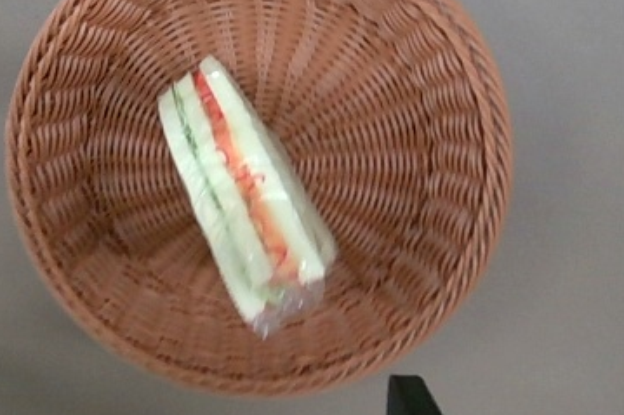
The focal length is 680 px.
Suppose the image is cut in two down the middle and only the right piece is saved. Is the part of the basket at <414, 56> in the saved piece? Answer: yes
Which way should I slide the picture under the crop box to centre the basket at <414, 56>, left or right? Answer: left
